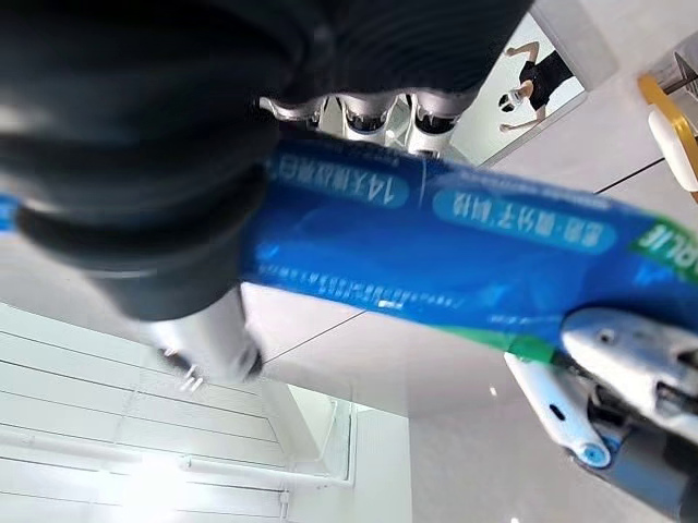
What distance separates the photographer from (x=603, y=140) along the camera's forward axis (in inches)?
22.01

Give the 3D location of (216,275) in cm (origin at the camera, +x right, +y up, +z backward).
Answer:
(-2.7, 0.1, -8.1)

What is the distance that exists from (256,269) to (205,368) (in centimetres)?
3.9

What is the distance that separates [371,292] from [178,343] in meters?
0.06

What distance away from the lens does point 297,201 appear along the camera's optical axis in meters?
0.10

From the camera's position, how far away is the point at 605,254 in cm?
9.8

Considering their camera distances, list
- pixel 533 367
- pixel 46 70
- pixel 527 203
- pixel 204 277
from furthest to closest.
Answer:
pixel 533 367, pixel 527 203, pixel 204 277, pixel 46 70

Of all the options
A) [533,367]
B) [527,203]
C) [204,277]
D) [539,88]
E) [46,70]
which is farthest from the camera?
[539,88]

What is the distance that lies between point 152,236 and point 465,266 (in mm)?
81

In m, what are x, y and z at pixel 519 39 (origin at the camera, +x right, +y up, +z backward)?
(0.245, 0.312, -0.451)

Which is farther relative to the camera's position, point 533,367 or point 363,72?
point 533,367

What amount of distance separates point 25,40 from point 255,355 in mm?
110

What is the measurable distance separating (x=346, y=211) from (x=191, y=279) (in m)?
0.04

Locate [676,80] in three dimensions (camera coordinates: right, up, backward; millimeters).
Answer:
(463, 266, -454)

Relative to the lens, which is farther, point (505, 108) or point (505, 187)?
point (505, 108)

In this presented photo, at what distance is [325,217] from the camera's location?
3.82 inches

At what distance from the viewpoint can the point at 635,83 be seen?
480 millimetres

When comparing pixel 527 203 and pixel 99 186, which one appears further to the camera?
pixel 527 203

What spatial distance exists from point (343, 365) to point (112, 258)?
1.21m

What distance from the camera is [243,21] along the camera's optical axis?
0.187 ft

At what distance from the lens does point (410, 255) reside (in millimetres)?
100

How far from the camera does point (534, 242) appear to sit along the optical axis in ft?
0.32

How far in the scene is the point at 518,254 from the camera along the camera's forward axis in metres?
0.10
